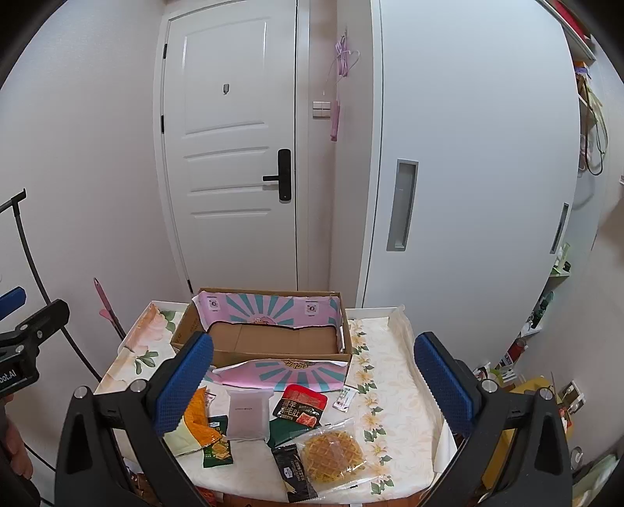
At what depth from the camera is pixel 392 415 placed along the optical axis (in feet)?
1.132

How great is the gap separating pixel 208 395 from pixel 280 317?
23.2 cm

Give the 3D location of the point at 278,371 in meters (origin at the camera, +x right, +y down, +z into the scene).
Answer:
(-0.056, 0.173, 0.368)

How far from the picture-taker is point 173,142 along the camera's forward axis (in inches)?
41.09

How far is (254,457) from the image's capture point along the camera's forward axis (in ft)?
0.913

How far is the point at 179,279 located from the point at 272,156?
1015mm

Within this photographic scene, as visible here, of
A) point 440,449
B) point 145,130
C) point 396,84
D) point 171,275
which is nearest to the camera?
point 440,449

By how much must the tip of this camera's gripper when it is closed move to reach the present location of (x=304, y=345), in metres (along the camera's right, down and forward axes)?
(-0.018, 0.134, 0.366)

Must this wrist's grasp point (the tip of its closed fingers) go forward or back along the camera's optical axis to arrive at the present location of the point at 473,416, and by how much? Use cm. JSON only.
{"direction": "back", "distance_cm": 7.6}

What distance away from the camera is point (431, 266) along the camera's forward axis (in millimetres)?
537

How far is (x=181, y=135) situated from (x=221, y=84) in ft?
1.177

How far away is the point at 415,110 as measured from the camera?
359 mm

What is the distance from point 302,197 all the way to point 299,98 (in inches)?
21.00

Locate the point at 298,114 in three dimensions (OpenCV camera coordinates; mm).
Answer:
(-70, -747, 1015)

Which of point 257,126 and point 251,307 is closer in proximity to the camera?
point 251,307

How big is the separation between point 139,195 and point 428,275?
52.40 inches

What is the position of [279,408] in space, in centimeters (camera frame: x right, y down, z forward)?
(-5.6, 23.9, 35.0)

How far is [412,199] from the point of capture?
0.453m

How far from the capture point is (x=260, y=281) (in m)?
1.499

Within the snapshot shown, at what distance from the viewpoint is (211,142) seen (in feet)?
3.502

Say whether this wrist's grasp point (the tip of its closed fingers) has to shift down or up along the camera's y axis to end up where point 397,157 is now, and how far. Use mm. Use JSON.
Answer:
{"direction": "up", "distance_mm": 247}

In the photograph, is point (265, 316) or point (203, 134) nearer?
point (265, 316)

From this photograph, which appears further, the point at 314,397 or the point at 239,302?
the point at 239,302

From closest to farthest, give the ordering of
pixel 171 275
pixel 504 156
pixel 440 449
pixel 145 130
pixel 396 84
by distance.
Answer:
pixel 440 449 < pixel 396 84 < pixel 504 156 < pixel 145 130 < pixel 171 275

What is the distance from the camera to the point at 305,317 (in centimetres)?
51.7

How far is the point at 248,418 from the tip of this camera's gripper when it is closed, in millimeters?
290

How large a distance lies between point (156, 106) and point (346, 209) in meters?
1.222
